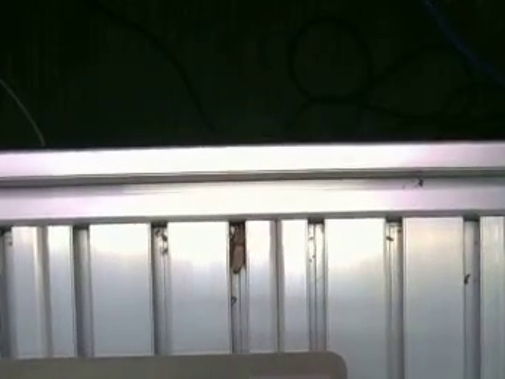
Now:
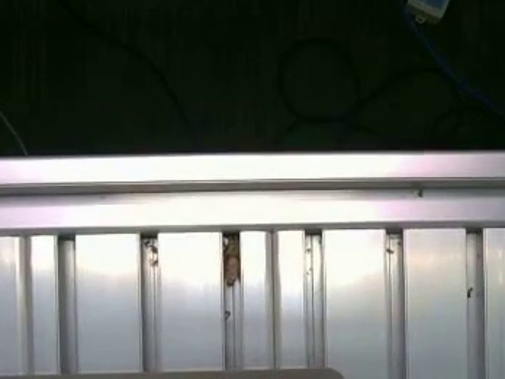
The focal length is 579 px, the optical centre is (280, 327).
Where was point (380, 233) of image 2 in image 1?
[381, 221]
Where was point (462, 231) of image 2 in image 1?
[460, 219]
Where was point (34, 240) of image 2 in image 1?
[50, 229]
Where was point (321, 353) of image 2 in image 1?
[323, 337]
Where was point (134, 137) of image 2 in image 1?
[146, 118]
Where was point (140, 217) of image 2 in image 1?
[150, 207]
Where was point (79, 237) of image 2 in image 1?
[93, 226]
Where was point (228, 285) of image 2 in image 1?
[234, 272]
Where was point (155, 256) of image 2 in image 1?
[166, 244]
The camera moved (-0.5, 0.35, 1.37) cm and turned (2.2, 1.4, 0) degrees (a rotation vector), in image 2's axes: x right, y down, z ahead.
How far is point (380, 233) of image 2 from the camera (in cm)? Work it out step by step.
Same point in image 1: (381, 221)
Lens distortion: small
Without the rotation = (381, 221) rotated by (-2.2, -1.4, 0) degrees = (366, 244)
Disparity in x = 366 - 380 = -14 px
Pixels from centre = 366 - 280 = 86 px
Depth = (focal length · move right - pixels from centre · move ahead) / disparity = (579 · (-0.5) - 86 · 1.37) / (-14) = (-289.5 - 117.82) / (-14) = -407.32 / (-14) = 29.1 cm
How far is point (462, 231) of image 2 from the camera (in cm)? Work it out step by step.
Same point in image 1: (460, 219)
Lens distortion: small
Without the rotation = (460, 219) rotated by (-2.2, -1.4, 0) degrees = (444, 243)
Disparity in x = 444 - 462 = -18 px
Pixels from centre = 444 - 280 = 164 px
Depth = (focal length · move right - pixels from centre · move ahead) / disparity = (579 · (-0.5) - 164 · 1.37) / (-18) = (-289.5 - 224.68) / (-18) = -514.18 / (-18) = 28.6 cm
